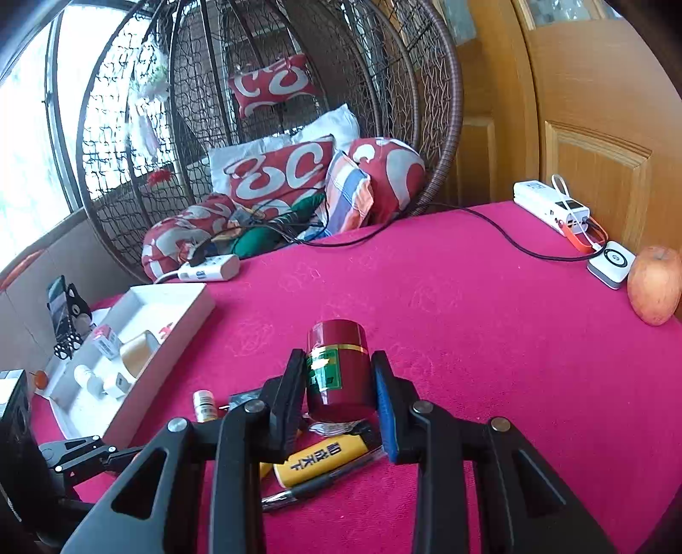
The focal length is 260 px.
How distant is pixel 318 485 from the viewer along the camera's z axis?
0.139m

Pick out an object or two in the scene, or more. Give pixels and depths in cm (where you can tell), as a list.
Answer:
- black cable (505, 234)
- white power bank (550, 204): 29.1 cm
- dark red canister (338, 370): 9.9 cm
- apple (654, 290)

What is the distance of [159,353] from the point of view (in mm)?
249

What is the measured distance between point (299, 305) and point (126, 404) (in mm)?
242

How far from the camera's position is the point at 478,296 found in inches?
9.79

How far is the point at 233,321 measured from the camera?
0.323 metres

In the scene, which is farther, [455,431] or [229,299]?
[229,299]

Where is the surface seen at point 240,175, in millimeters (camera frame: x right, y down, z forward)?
(-322, -370, 766)

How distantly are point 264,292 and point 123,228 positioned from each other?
55.5 centimetres

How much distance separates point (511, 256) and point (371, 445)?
278mm

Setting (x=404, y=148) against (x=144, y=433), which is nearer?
(x=144, y=433)

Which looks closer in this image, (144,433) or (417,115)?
(144,433)

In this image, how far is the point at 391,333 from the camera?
0.245 metres

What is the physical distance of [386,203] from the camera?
1.323 feet

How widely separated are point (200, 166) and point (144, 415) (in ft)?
2.944

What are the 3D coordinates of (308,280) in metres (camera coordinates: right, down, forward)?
(-0.040, -0.010, 0.354)

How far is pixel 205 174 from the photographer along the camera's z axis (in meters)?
0.826

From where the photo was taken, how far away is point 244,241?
0.543 meters
